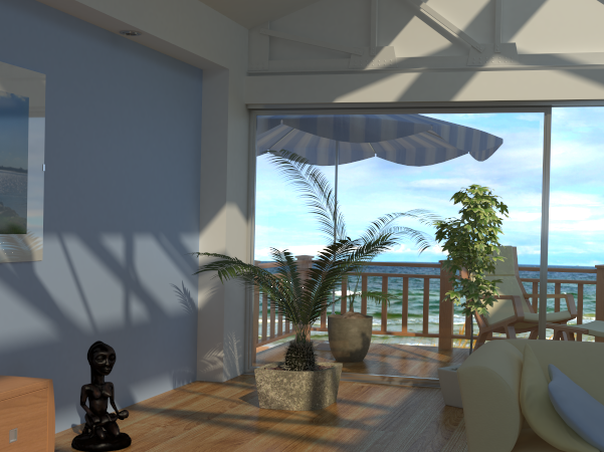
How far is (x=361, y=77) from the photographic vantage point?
20.7 feet

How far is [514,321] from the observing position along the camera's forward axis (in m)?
6.09

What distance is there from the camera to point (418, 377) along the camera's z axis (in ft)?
20.7

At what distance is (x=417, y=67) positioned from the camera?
6.24 meters

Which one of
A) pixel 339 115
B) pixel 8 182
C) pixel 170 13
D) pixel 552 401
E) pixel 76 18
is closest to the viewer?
pixel 552 401

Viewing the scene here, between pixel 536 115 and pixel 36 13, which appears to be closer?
pixel 36 13

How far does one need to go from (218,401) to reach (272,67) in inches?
97.2

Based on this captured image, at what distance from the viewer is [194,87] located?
6.25 metres

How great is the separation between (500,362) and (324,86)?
3549 mm

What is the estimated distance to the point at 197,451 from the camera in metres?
4.39

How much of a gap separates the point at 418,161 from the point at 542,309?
4.44 feet

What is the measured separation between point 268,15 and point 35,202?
264cm

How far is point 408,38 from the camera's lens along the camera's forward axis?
6309mm

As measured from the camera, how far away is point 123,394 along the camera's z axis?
5.40m

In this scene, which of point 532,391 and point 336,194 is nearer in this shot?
point 532,391

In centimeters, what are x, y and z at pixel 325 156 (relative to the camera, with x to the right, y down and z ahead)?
(17, -51, 652)

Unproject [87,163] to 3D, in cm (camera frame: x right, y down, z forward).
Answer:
(-117, -34, 499)

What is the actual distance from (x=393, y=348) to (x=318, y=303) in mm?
1106

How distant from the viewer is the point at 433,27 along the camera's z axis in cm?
626

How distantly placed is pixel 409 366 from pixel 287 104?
6.84 feet

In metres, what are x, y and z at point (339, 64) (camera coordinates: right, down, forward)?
(0.27, -1.16, 6.42)

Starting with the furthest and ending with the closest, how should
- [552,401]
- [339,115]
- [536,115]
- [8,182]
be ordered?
1. [339,115]
2. [536,115]
3. [8,182]
4. [552,401]

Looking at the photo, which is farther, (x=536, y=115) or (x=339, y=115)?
(x=339, y=115)
